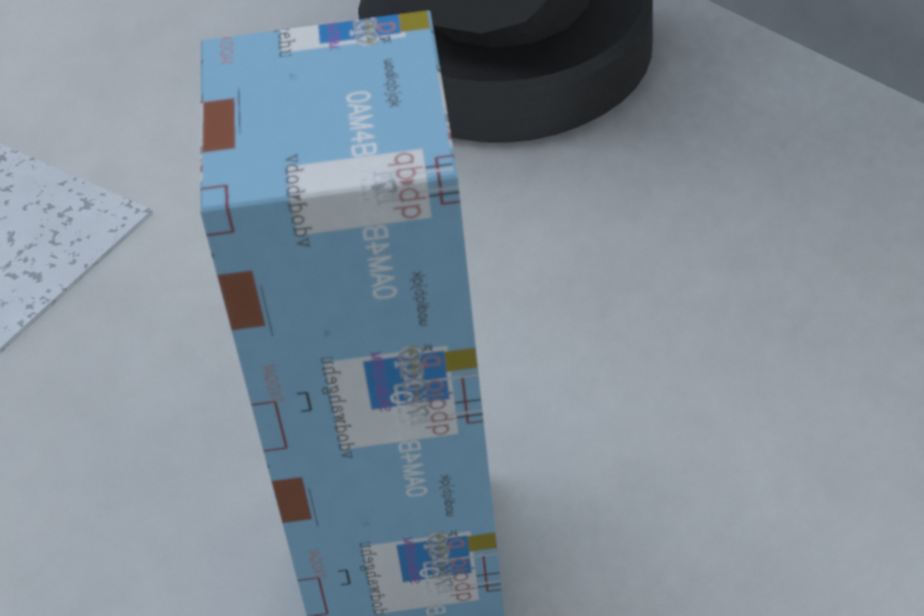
> Distance, the point at (148, 8) to the box at pixel (353, 310), in millimeters?
447
> Distance, the point at (584, 380) to the point at (491, 110), in millimeters?
148
> Distance, the point at (470, 425) to the point at (481, 561), in millimeters?
68
> Distance, the point at (397, 98) to the point at (250, 438), in millimeters?
234
